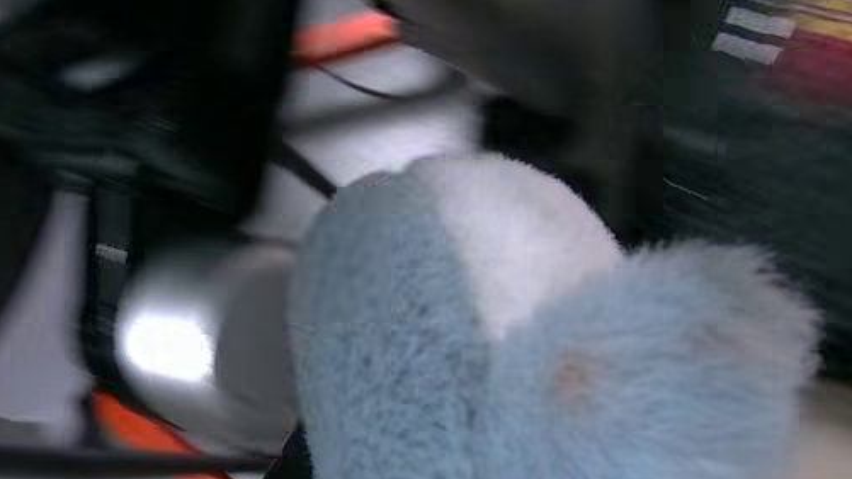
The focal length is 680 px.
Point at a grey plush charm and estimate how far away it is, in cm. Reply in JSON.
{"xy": [548, 413], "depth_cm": 5.9}
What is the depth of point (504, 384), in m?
0.06
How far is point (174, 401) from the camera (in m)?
0.25
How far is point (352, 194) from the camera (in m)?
0.07
